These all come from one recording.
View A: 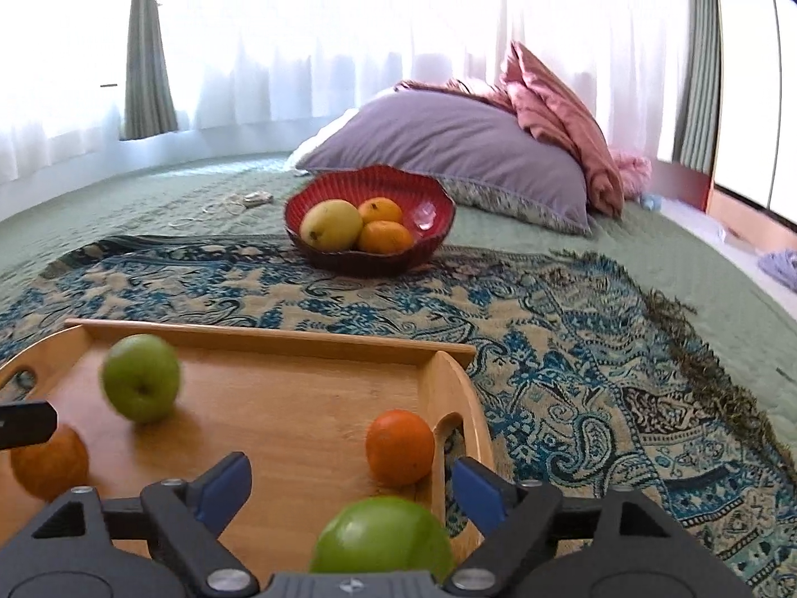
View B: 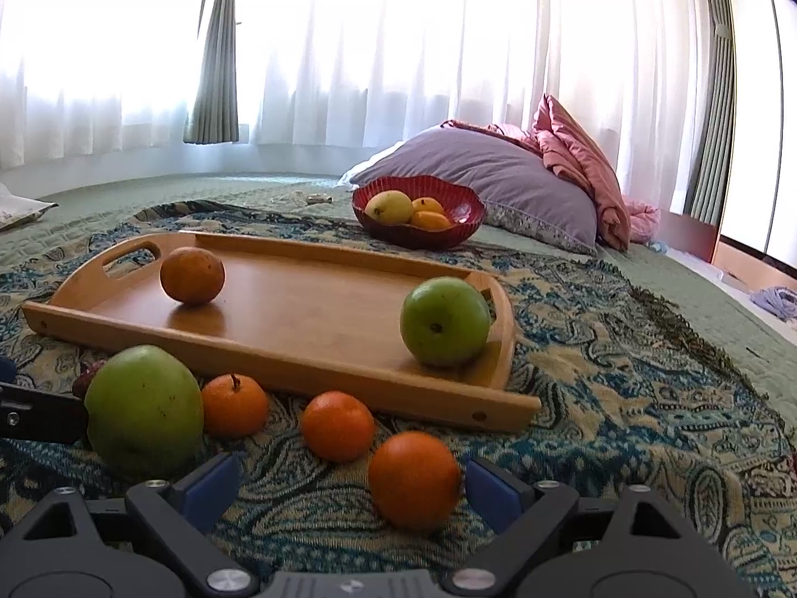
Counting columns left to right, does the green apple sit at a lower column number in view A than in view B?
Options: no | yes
yes
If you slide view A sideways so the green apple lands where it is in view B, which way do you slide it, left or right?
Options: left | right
right
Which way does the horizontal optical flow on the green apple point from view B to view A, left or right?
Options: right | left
left
